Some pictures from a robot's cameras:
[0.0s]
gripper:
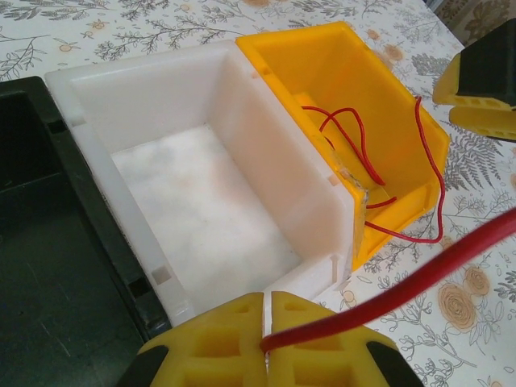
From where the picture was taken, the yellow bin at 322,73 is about 30.6 centimeters away.
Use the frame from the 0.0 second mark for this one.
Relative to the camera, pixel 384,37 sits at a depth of 44.1 centimeters.
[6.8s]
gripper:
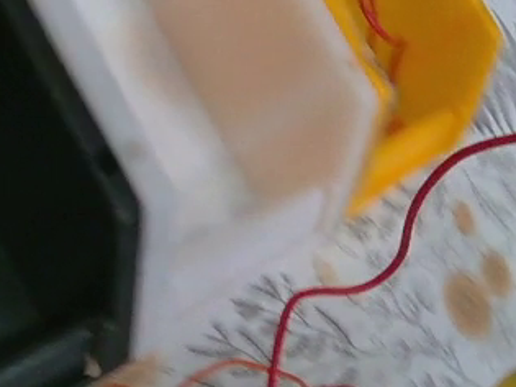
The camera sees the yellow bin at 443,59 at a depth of 36.1 centimeters.
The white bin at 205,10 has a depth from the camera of 29.0 centimeters.
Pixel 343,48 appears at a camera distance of 25.9 centimeters.
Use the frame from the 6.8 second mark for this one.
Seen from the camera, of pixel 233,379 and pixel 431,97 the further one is pixel 431,97.
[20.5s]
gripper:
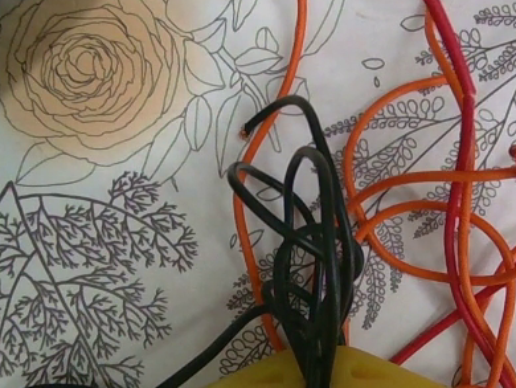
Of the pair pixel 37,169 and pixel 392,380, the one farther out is pixel 37,169.
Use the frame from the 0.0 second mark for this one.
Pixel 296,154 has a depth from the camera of 20.6 centimeters.
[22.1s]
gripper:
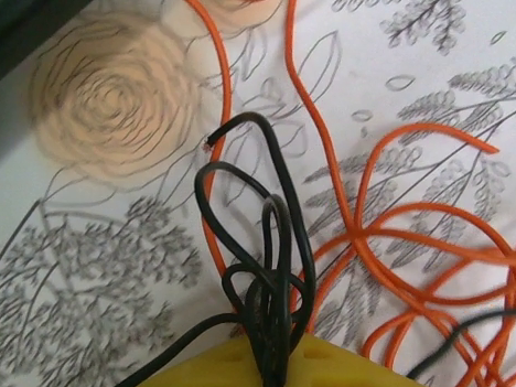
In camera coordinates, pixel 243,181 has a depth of 10.1 centimeters.
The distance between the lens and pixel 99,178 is 9.9 centimeters.
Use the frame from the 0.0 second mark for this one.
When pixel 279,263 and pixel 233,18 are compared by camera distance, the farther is pixel 233,18.
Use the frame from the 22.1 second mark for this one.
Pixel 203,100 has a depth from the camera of 10.2 centimeters.
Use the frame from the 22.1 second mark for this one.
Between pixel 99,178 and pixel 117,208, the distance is 0.8 centimeters.
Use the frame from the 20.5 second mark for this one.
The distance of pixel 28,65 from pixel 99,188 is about 3.0 centimeters.
